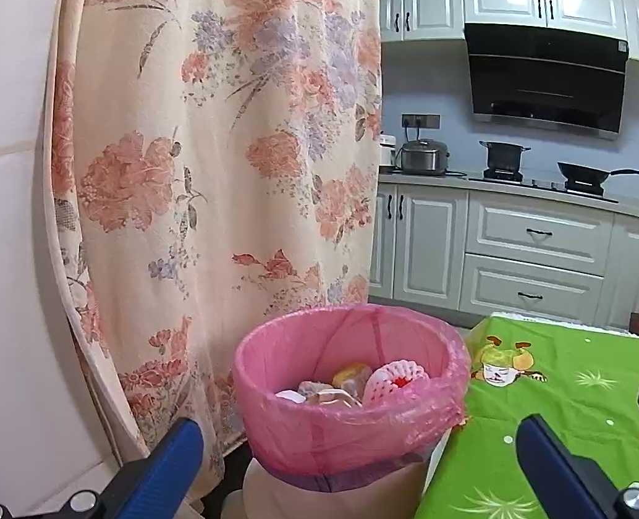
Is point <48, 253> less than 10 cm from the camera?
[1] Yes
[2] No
[2]

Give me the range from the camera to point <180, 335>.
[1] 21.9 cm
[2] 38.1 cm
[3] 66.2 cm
[2]

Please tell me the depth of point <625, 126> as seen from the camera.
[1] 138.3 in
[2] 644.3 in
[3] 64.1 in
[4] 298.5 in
[3]

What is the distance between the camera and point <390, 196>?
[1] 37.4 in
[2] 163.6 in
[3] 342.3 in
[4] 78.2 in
[4]

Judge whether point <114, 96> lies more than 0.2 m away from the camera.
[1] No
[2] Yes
[2]

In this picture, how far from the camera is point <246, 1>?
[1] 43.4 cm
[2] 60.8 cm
[1]

